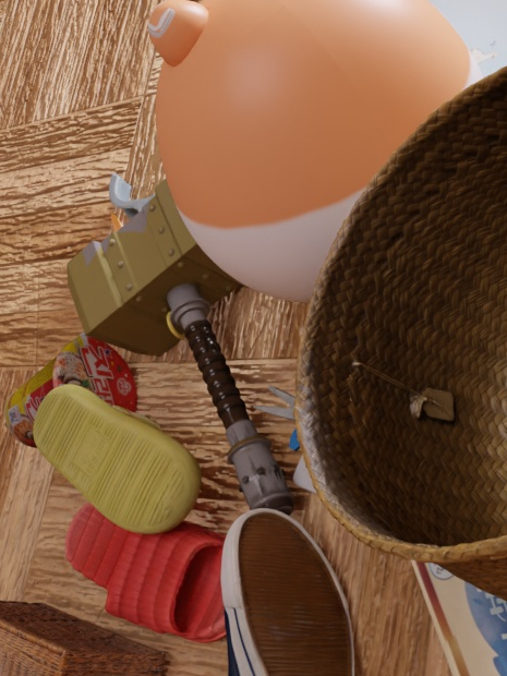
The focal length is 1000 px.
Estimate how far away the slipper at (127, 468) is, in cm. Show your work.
Edges: (41, 402), (187, 514)
Physical span across the view ≈ 16.7 cm
Apparent span = √((187 − 41)² + (514 − 402)²) = 184 px
Distance from the camera = focal length × physical span / apparent span = 1000 × 16.7 / 184 = 90.8 cm
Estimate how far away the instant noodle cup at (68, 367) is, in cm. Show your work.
Edges: (5, 416), (132, 372)
Physical span across the view ≈ 13.6 cm
Apparent span = √((132 − 5)² + (416 − 372)²) = 134 px
Distance from the camera = focal length × physical span / apparent span = 1000 × 13.6 / 134 = 101.5 cm
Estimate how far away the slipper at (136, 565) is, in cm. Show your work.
Edges: (66, 558), (221, 558)
Physical span across the view ≈ 14.0 cm
Apparent span = 221 − 66 = 155 px
Distance from the camera = focal length × physical span / apparent span = 1000 × 14.0 / 155 = 90.3 cm
